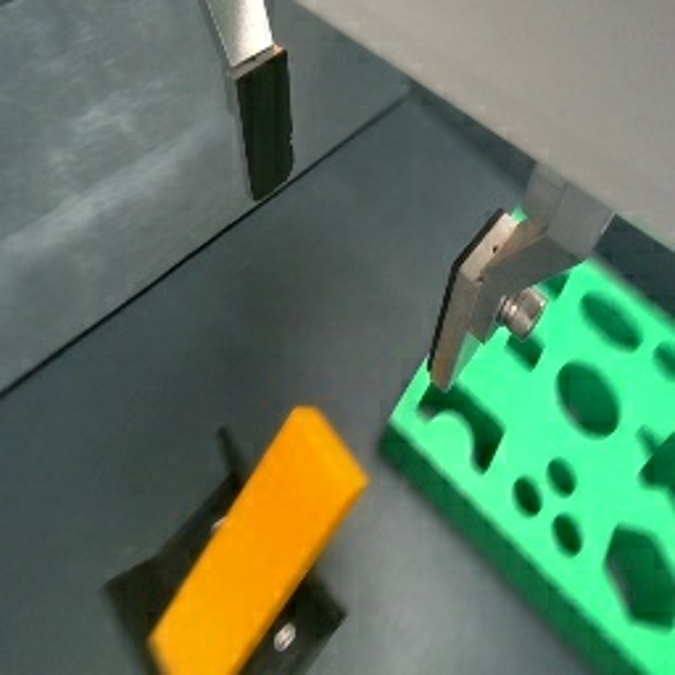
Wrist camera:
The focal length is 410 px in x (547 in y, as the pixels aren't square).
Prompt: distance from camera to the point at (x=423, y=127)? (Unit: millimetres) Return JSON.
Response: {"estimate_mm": 539}

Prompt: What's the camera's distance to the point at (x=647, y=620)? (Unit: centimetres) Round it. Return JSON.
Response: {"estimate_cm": 30}

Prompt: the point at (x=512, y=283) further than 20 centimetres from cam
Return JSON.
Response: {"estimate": false}

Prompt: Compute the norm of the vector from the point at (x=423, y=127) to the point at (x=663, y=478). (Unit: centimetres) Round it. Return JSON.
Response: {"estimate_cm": 39}

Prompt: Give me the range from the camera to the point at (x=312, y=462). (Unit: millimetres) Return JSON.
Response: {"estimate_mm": 228}

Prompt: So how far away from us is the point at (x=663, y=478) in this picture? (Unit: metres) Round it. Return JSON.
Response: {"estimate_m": 0.34}

